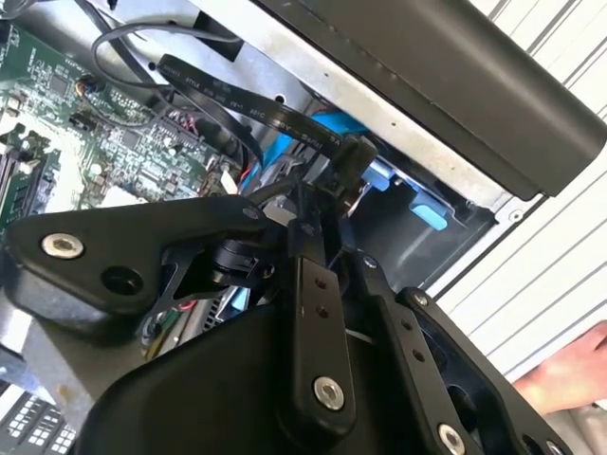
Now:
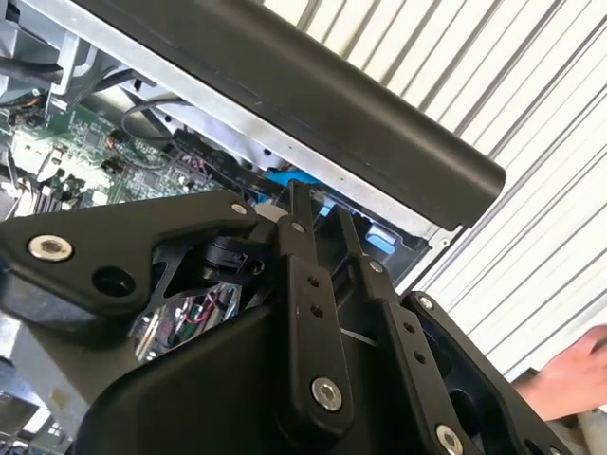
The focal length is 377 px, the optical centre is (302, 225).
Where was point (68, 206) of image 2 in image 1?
[28, 168]
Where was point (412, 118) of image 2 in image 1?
[497, 42]
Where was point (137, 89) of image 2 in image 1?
[112, 7]
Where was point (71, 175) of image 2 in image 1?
[33, 132]
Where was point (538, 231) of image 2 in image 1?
[568, 216]
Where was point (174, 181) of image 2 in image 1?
[158, 143]
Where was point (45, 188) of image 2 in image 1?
[0, 145]
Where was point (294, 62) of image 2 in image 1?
out of view
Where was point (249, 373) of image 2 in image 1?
on the gripper
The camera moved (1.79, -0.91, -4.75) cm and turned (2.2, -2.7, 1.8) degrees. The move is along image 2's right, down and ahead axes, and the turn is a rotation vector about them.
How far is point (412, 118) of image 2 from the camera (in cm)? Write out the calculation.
Match in image 1: (497, 42)
Lens distortion: small
Corrected for the turn = (497, 42) rotated by (-2.2, 2.7, -1.8) degrees = (511, 49)
Shift in x = 511 - 412 = 99 px
Pixels from centre = 511 - 302 = 209 px
Depth = (focal length * move right - pixels from centre * move ahead) / shift = (377 * 1.79 - 209 * (-4.75)) / 99 = (674.83 - (-992.75)) / 99 = 1667.58 / 99 = 16.8 cm
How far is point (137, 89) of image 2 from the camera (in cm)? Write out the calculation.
Match in image 1: (112, 7)
Lens distortion: small
Corrected for the turn = (112, 7) rotated by (-2.2, 2.7, -1.8) degrees = (131, 36)
Shift in y = 36 - 89 = -53 px
Pixels from centre = 36 - 225 = -189 px
Depth = (focal length * move down - pixels from centre * move ahead) / shift = (377 * (-0.91) - (-189) * (-4.75)) / (-53) = (-343.07 - 897.75) / (-53) = -1240.82 / (-53) = 23.4 cm
